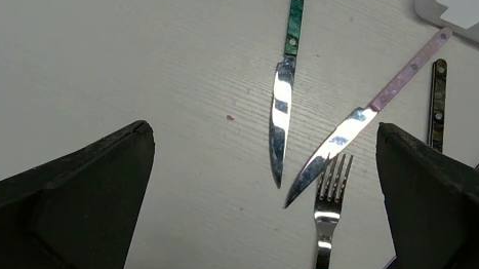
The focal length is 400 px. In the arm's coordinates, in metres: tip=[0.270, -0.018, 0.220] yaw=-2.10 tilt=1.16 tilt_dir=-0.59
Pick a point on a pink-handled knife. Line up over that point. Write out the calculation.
Pink-handled knife: pixel (367, 118)
Spot straight below the gripper: (238, 170)
Gap right in the picture ~ 0.116 m
Gap up in the picture ~ 0.048 m
Picture right, in the arm's axes = (cos(yaw), sin(yaw)) = (cos(-2.10), sin(-2.10)) = (-0.505, -0.863)
Picture up, in the arm's axes = (-sin(yaw), cos(yaw)) = (0.863, -0.505)
Move = gap right * picture right + gap up * picture up = 0.116 * (-0.505, -0.863) + 0.048 * (0.863, -0.505) = (-0.017, -0.124) m
Target = tip + move = (0.270, -0.018) + (-0.017, -0.124) = (0.253, -0.142) m
Length of the move = sqrt((-0.017)**2 + (-0.124)**2) = 0.125 m
Lined up before the move (within 0.02 m)? 0.125 >= 0.02, so no
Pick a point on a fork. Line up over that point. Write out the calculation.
Fork: pixel (328, 237)
Spot straight below the gripper: (238, 170)
Gap right in the picture ~ 0.078 m
Gap up in the picture ~ -0.056 m
Picture right, in the arm's axes = (cos(yaw), sin(yaw)) = (cos(-2.10), sin(-2.10)) = (-0.505, -0.863)
Picture up, in the arm's axes = (-sin(yaw), cos(yaw)) = (0.863, -0.505)
Move = gap right * picture right + gap up * picture up = 0.078 * (-0.505, -0.863) + (-0.056) * (0.863, -0.505) = (-0.088, -0.039) m
Target = tip + move = (0.270, -0.018) + (-0.088, -0.039) = (0.182, -0.057) m
Length of the move = sqrt((-0.088)**2 + (-0.039)**2) = 0.096 m
Lined up before the move (within 0.02 m)? 0.096 >= 0.02, so no
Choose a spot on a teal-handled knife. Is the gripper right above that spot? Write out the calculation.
Teal-handled knife: pixel (287, 63)
Spot straight below the gripper: (238, 170)
Gap right in the picture ~ 0.041 m
Gap up in the picture ~ 0.098 m
Picture right, in the arm's axes = (cos(yaw), sin(yaw)) = (cos(-2.10), sin(-2.10)) = (-0.505, -0.863)
Picture up, in the arm's axes = (-sin(yaw), cos(yaw)) = (0.863, -0.505)
Move = gap right * picture right + gap up * picture up = 0.041 * (-0.505, -0.863) + 0.098 * (0.863, -0.505) = (0.064, -0.085) m
Target = tip + move = (0.270, -0.018) + (0.064, -0.085) = (0.334, -0.103) m
Length of the move = sqrt(0.064**2 + (-0.085)**2) = 0.106 m
Lined up (within 0.02 m)? 0.106 >= 0.02, so no
